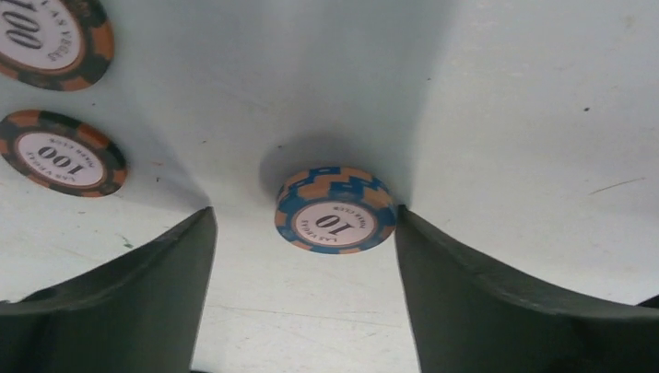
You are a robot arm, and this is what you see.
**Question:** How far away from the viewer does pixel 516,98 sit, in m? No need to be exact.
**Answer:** 0.11m

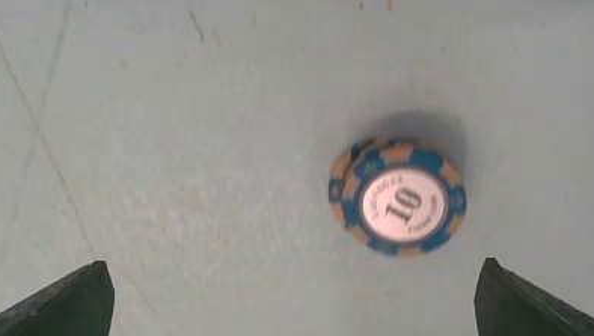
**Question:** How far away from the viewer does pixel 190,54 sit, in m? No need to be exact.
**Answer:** 0.21m

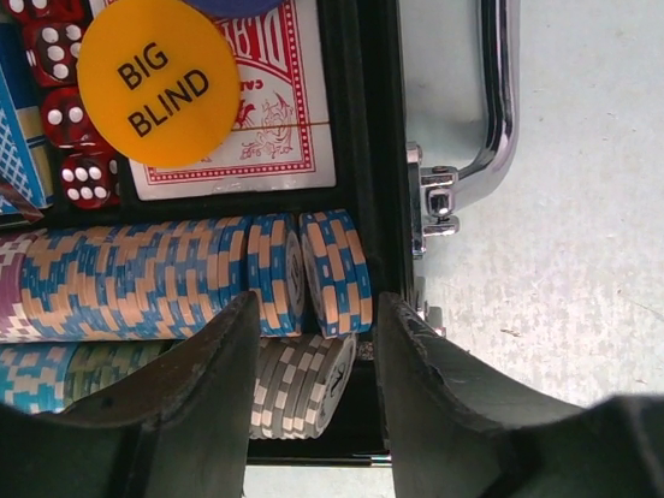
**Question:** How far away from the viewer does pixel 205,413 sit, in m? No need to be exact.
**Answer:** 0.08m

